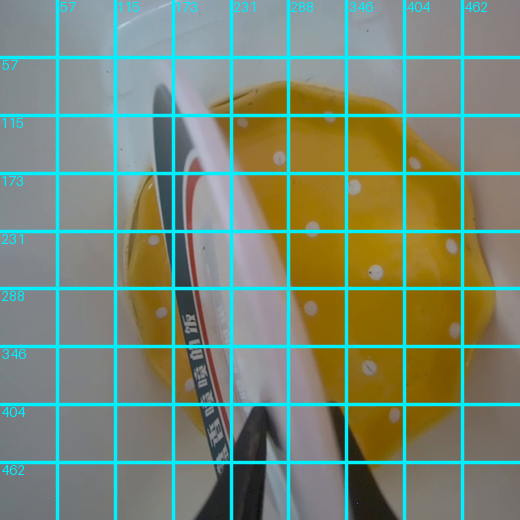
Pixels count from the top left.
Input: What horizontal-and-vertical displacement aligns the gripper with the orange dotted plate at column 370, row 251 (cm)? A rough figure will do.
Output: 4 cm right and 2 cm up to line up with the orange dotted plate at column 370, row 251.
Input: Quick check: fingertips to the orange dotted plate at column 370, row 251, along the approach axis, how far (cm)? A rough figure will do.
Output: Approximately 8 cm.
